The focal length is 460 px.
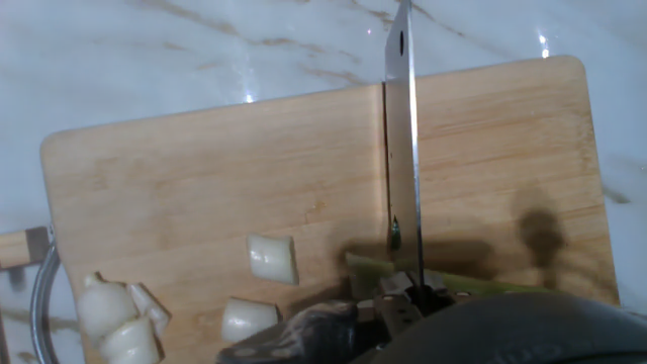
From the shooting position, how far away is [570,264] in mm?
291

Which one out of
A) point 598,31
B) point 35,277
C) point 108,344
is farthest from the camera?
point 598,31

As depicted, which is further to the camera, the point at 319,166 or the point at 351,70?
the point at 351,70

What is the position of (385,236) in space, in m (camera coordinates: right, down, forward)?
(0.034, 0.031, 0.282)

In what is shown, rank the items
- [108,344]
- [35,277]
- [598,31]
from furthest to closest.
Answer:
[598,31], [35,277], [108,344]

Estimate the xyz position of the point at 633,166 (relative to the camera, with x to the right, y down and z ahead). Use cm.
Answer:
(20.6, -1.3, 31.2)

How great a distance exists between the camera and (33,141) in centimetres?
28.5

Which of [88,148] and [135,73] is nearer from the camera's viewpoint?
[88,148]

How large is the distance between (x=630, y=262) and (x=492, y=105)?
0.480ft

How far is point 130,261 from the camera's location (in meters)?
0.270

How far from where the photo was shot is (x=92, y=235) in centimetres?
26.9

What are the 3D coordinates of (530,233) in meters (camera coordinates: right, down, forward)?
(0.126, 0.030, 0.289)

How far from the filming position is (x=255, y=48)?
0.295m

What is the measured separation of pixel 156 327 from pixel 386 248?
0.144 meters

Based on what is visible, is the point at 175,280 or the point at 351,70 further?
the point at 351,70

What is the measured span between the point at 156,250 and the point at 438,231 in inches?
6.73

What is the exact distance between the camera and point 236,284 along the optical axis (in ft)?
0.904

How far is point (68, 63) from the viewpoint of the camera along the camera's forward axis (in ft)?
0.940

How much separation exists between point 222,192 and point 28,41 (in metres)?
0.155

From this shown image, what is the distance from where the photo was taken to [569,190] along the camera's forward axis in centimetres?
29.1

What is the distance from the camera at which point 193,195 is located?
27.3 centimetres

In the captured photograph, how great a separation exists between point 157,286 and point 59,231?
6.5 cm
